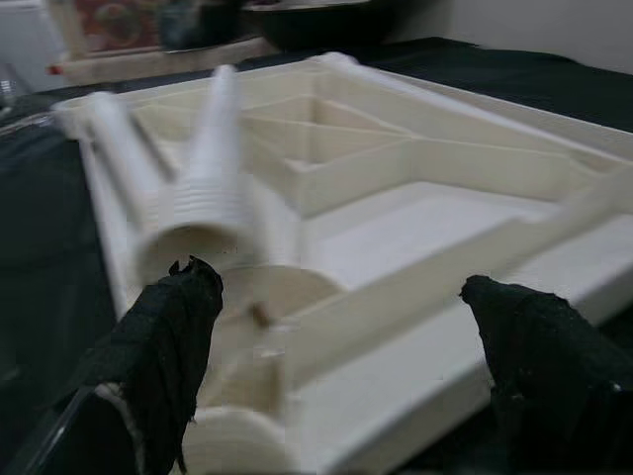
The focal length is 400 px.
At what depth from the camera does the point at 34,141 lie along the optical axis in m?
0.448

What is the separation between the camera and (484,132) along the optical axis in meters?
0.294

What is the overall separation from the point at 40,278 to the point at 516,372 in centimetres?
25.0

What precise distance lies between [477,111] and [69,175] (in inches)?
13.71

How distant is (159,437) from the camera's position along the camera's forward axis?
2.72 inches

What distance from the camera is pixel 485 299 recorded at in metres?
0.096

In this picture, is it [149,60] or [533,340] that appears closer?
[533,340]

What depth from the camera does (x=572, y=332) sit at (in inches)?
2.74

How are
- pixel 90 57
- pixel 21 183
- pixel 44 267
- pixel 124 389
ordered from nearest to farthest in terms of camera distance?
pixel 124 389
pixel 44 267
pixel 21 183
pixel 90 57

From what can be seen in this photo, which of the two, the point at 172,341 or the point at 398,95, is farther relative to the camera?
the point at 398,95

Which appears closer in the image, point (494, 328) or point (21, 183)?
point (494, 328)

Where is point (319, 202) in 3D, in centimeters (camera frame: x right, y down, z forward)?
(-0.1, -2.3, 25.2)

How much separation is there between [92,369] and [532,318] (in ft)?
0.251

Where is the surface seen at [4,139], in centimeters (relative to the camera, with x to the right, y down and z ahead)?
(-36.6, -11.6, 46.4)

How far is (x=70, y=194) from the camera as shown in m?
0.319

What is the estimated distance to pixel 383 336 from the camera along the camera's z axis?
0.503 feet

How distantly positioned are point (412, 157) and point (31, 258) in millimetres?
256

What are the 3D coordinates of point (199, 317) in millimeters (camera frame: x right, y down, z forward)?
(-27, 17, 90)

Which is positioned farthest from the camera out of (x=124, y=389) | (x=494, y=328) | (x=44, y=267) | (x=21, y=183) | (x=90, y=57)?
(x=90, y=57)

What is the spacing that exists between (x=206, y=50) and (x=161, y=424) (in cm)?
105.5

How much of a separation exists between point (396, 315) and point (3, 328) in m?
0.191

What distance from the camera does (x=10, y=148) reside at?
1.421 ft

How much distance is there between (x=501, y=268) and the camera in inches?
7.07
